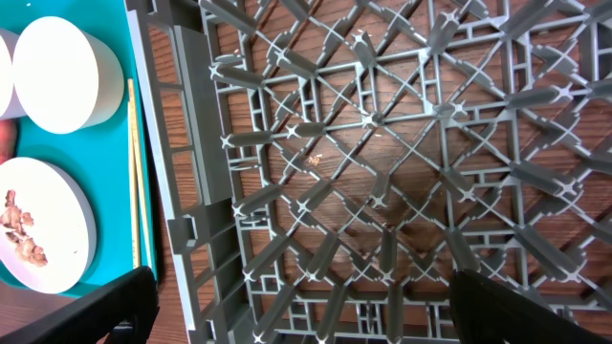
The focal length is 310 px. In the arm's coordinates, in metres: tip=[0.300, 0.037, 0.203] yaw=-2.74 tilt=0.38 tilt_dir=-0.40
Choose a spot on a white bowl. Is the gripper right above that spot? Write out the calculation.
White bowl: at (58, 71)
Spot straight below the gripper: (363, 175)
Error right in the image ≈ -0.318 m
Error up in the image ≈ 0.100 m
Image right, in the arm's axes = (cos(yaw), sin(yaw)) = (cos(-2.74), sin(-2.74)) = (-0.920, -0.391)
Image up, in the arm's axes = (-sin(yaw), cos(yaw)) = (0.391, -0.920)
Move = error right · image right + error up · image up = -0.318 · (-0.920, -0.391) + 0.100 · (0.391, -0.920) = (0.332, 0.032) m
New position = tip + move = (0.300, 0.037) + (0.332, 0.032) = (0.632, 0.069) m
Distance to move = √(0.332² + 0.032²) = 0.334 m
Lined up (within 0.02 m)? 0.334 ≥ 0.02, so no
